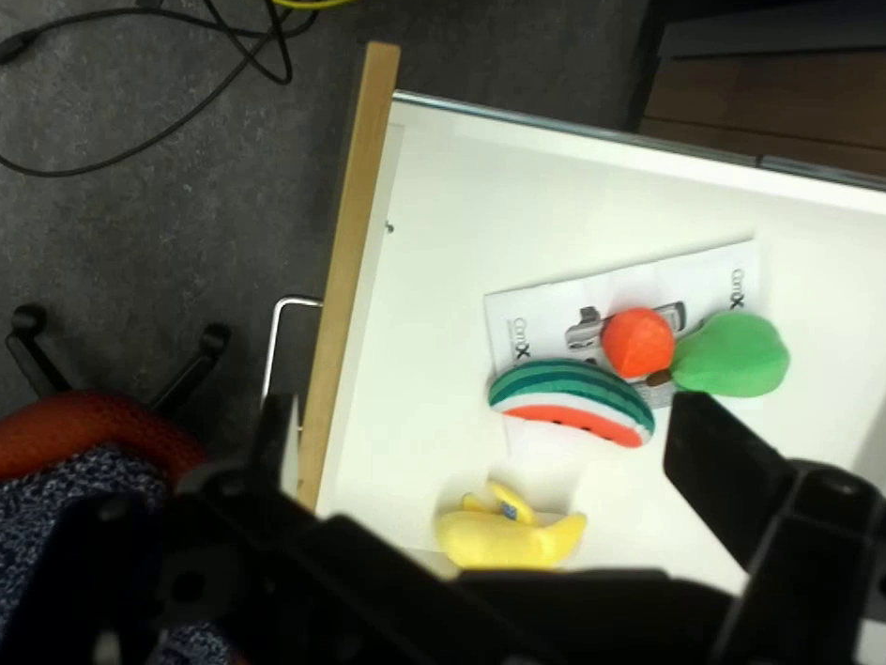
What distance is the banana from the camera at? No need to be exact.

575 millimeters

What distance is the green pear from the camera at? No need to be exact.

503 millimeters

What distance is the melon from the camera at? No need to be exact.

512 millimeters

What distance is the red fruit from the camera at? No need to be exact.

507 millimeters

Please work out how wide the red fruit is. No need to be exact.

51 millimeters

